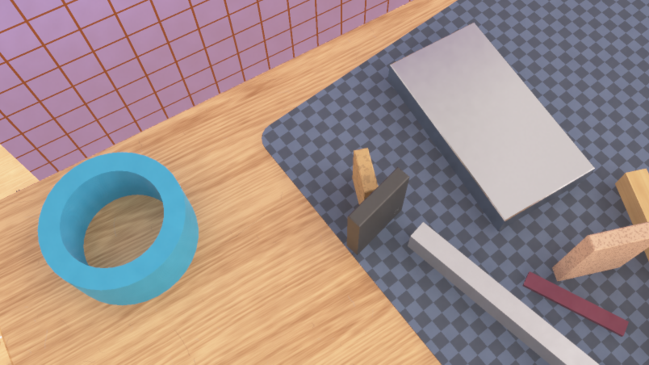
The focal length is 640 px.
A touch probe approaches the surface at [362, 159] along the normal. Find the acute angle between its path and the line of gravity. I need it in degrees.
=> 0
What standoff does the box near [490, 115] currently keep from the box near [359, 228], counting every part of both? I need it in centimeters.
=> 5.6
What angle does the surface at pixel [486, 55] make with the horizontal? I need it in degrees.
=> 0
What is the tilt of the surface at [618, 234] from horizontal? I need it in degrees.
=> 1
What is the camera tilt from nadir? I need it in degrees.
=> 23
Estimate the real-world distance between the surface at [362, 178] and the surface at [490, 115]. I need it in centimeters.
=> 13.1
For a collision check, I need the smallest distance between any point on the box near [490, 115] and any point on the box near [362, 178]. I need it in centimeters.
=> 6.6
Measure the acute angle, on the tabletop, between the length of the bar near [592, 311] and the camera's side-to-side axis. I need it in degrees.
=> 30
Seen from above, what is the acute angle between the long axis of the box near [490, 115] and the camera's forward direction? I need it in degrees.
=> 27
